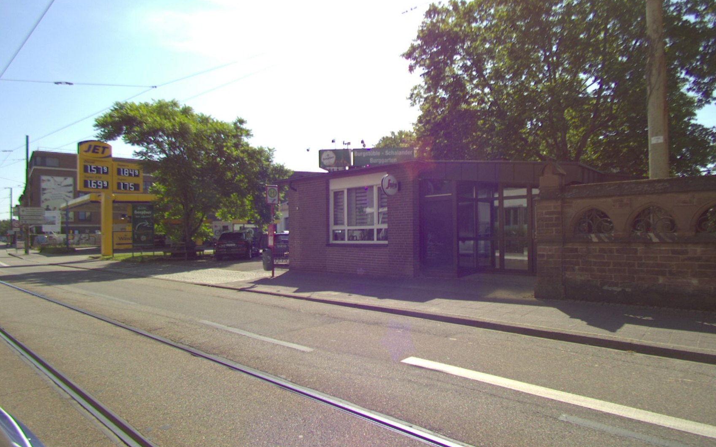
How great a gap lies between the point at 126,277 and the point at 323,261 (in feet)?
27.7

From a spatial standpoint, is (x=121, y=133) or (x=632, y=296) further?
(x=121, y=133)

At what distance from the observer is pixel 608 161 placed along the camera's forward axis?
2799 cm

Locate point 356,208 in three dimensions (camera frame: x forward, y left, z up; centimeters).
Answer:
(1455, 5, 50)

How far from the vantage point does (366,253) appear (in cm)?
1355

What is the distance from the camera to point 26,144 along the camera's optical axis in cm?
4052

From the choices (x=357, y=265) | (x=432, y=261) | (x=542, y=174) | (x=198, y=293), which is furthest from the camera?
(x=357, y=265)

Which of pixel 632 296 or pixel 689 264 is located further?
pixel 632 296

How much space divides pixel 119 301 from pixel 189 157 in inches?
480

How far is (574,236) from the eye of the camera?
8.47m

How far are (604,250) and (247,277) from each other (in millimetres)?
11473

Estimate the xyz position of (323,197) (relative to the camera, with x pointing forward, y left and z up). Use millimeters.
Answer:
(14957, 1240, 888)

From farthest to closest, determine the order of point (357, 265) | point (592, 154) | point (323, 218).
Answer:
point (592, 154) → point (323, 218) → point (357, 265)

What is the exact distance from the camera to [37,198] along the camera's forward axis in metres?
78.6

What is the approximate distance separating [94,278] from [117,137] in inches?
423

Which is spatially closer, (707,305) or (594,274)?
(707,305)

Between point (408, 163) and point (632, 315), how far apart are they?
6.72 m

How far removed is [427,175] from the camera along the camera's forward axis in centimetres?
1237

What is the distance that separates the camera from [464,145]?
73.2 feet

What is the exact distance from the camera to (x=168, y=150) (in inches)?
908

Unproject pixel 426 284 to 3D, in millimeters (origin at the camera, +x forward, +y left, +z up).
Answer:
(11463, -1866, -1607)

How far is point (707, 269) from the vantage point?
7.02 meters

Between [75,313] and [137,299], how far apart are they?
161 cm
